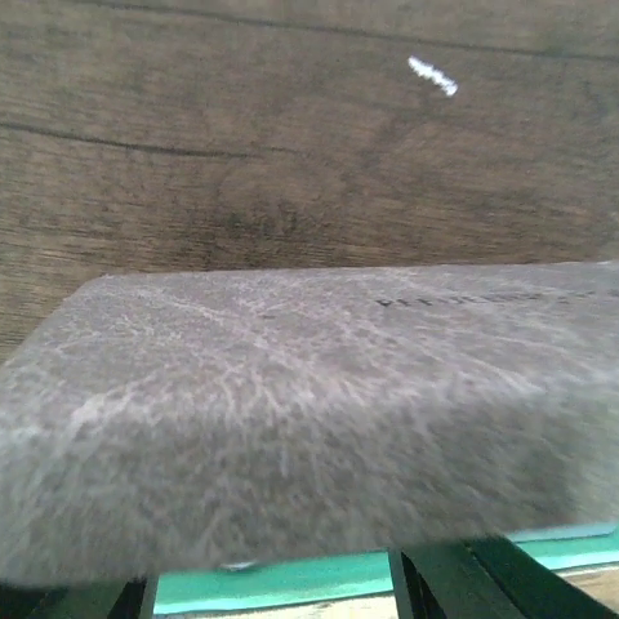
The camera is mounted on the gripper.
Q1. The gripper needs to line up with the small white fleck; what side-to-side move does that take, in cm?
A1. 3.8 right

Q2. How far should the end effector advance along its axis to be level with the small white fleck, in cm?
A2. 7.2

